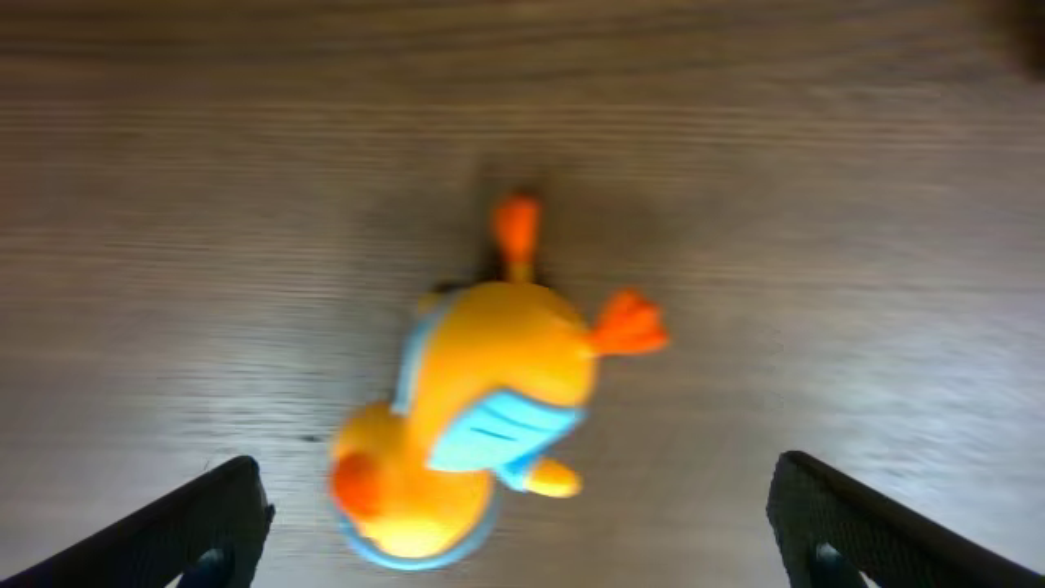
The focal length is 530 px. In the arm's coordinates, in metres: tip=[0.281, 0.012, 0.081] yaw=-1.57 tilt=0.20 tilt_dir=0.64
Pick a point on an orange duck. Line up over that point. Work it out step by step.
Orange duck: at (466, 415)
Where the gripper would land: (541, 368)
Error right in the image ≈ -0.019 m
Error up in the image ≈ -0.012 m
Image right, in the arm's axes = (cos(yaw), sin(yaw)) = (cos(-1.57), sin(-1.57)) = (0.001, -1.000)
Image up, in the arm's axes = (-sin(yaw), cos(yaw)) = (1.000, 0.001)
Move = error right × image right + error up × image up = -0.019 × (0.001, -1.000) + (-0.012) × (1.000, 0.001) = (-0.012, 0.019) m
Goal = tip + move = (0.281, 0.012) + (-0.012, 0.019) = (0.269, 0.031) m
Length of the move = √((-0.012)² + 0.019²) = 0.022 m
Lined up before the move (within 0.02 m)? 0.022 ≥ 0.02, so no
